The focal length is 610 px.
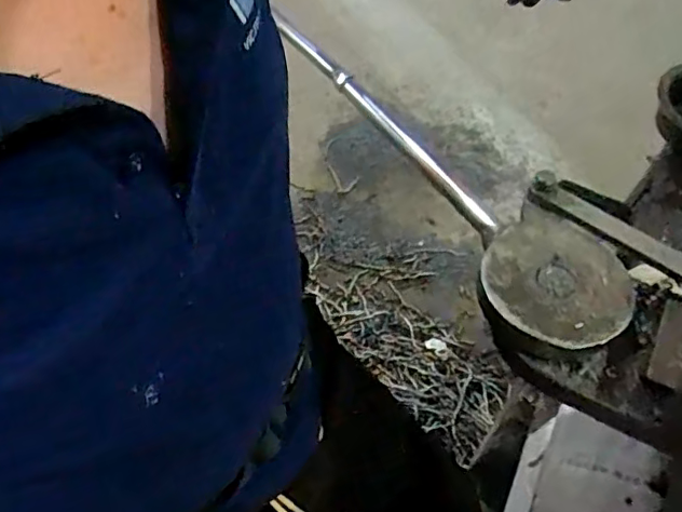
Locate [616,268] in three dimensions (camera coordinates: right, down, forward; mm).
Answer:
(194, 9, 442)

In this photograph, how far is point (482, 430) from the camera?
3.935 feet

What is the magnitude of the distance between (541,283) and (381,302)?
999 millimetres

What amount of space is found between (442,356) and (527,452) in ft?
1.921

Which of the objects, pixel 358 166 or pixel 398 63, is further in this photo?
pixel 398 63

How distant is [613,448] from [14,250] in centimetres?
50.3

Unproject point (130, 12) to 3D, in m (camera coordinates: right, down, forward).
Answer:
(-0.072, -0.083, 0.203)

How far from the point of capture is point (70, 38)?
185mm

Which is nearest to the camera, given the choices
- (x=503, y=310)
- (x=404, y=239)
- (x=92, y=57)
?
(x=92, y=57)

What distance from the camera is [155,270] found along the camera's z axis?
0.241 meters

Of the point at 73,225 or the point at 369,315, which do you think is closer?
the point at 73,225

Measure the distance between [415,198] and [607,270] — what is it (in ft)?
3.884

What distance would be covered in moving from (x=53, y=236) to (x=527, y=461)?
0.669 metres

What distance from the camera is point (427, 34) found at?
6.479 ft

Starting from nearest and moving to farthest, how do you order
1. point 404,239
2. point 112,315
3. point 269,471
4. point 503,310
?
point 112,315
point 503,310
point 269,471
point 404,239

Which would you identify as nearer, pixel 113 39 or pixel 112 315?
pixel 113 39

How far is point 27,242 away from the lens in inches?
7.61

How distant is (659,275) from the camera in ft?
1.477

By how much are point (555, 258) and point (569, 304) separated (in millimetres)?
36

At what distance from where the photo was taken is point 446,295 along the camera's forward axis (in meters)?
1.463

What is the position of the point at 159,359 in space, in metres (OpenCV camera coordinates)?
(-0.084, 0.048, 0.276)

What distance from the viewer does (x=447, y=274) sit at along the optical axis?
4.906 feet

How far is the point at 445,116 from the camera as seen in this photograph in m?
1.841
